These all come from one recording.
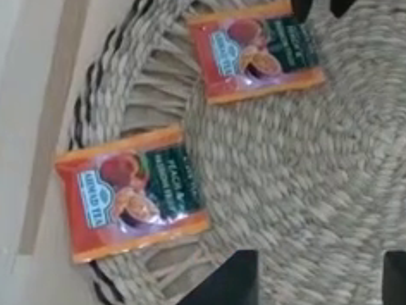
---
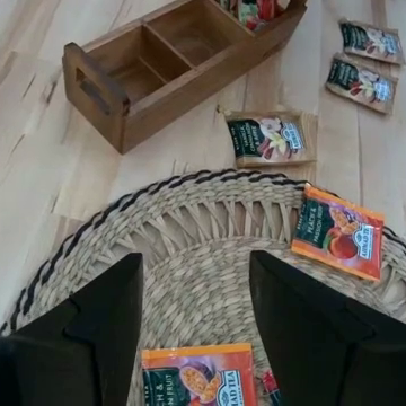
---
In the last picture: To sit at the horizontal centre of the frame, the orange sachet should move left.
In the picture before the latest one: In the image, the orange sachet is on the left.
